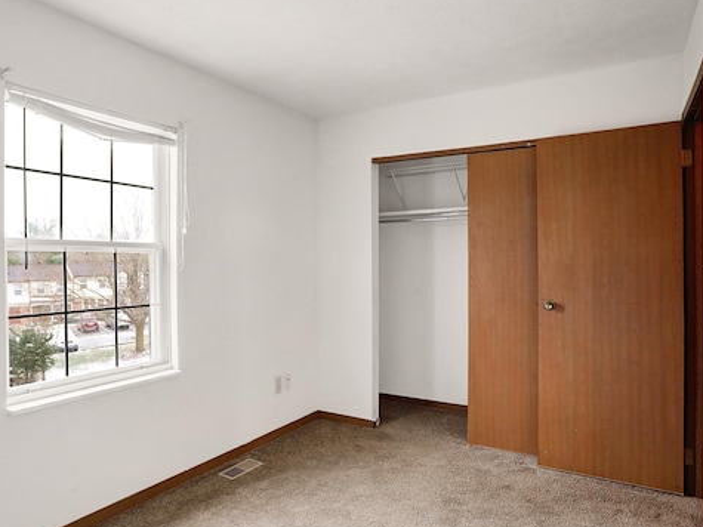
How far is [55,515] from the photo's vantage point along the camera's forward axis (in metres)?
2.41

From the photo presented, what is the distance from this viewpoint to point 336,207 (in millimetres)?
4305

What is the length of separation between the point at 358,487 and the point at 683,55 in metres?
3.21

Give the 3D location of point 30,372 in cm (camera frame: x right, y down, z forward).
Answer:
(-155, 53, 245)

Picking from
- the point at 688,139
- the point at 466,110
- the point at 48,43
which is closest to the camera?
the point at 48,43

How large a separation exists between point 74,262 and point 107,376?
0.64 m

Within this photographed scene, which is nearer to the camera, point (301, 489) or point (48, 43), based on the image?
point (48, 43)

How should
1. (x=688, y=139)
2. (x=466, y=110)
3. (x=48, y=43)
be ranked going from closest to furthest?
(x=48, y=43) < (x=688, y=139) < (x=466, y=110)

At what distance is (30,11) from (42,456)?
207 cm

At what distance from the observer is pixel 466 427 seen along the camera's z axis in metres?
4.12

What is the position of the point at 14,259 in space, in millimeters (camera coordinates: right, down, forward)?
(-1585, -17, 2397)

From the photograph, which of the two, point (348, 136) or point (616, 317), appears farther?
point (348, 136)

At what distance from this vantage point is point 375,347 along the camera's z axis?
418cm

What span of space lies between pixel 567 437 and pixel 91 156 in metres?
3.25

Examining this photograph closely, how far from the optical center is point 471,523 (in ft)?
8.47

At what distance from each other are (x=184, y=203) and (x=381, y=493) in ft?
6.85

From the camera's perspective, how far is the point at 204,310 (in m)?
3.29

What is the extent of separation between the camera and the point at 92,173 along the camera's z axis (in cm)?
275

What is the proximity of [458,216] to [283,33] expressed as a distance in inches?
91.0

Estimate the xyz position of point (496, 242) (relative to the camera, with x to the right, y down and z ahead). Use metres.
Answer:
(1.02, -0.15, 3.60)

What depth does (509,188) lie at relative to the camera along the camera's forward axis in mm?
3552

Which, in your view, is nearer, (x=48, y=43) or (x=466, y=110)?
(x=48, y=43)

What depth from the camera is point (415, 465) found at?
3.34 metres
